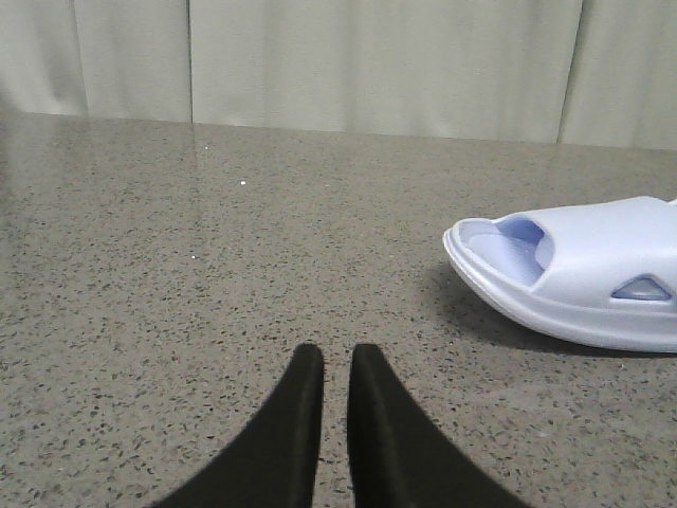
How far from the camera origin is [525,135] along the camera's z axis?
637 millimetres

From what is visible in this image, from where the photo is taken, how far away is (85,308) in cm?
27.1

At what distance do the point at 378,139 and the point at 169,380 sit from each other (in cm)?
43.7

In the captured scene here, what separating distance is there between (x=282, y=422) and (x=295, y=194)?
0.36 meters

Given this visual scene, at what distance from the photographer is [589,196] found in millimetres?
474

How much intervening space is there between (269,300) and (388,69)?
0.40 metres

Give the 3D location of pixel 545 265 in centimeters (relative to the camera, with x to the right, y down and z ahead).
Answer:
(10.6, 1.6, 27.0)

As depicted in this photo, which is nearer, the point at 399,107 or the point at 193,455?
the point at 193,455

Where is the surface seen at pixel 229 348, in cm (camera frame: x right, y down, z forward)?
(-5.2, 5.5, 24.7)

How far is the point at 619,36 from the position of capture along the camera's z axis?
23.30 inches

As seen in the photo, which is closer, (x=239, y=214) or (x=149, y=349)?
(x=149, y=349)

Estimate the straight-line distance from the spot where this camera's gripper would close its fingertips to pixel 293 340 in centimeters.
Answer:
14.3

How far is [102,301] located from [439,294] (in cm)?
18.5

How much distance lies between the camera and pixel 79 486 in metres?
0.18

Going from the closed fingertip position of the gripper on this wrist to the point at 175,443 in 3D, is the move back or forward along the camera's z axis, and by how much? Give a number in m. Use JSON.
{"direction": "forward", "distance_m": 0.080}

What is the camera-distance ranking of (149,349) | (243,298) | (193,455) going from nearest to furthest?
(193,455) → (149,349) → (243,298)

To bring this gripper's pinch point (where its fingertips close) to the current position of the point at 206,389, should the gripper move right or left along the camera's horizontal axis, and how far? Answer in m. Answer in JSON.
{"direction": "left", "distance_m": 0.056}

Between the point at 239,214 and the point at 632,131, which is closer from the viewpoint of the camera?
the point at 239,214

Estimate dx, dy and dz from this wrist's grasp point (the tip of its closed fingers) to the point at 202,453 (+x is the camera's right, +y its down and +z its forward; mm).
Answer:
(-50, 48, 76)

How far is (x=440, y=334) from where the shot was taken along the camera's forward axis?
0.27m

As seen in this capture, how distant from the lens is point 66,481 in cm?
17.9

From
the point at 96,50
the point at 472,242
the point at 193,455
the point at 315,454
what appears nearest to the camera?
the point at 315,454

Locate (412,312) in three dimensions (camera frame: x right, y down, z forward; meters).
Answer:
(0.040, 0.043, 0.284)

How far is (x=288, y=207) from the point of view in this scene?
0.41 meters

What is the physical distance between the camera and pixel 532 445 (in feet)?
0.68

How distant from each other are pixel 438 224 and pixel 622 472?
8.73 inches

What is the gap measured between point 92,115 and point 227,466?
62.8cm
